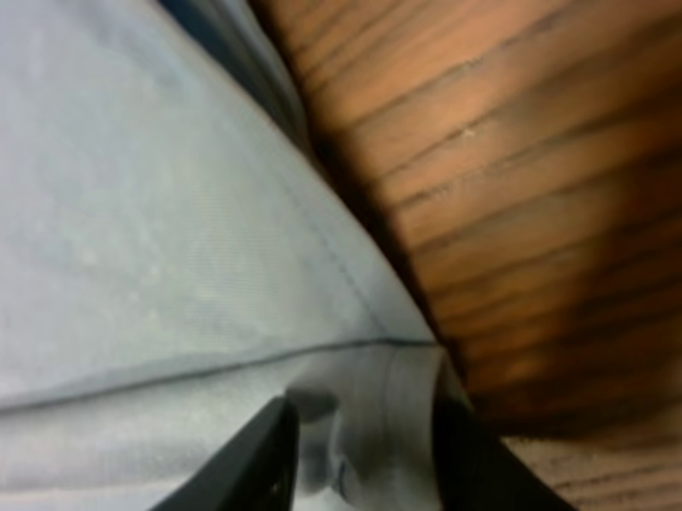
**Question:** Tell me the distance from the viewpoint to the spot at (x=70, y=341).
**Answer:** 0.136 m

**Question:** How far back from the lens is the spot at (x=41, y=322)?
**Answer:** 0.140 m

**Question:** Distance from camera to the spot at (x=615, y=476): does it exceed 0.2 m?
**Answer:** No

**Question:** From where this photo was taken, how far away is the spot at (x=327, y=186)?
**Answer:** 0.087 m

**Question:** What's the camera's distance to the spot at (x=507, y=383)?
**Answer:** 0.088 m

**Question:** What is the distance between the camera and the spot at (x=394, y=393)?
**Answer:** 0.089 m

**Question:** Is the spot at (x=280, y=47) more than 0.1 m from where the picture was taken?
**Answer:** No

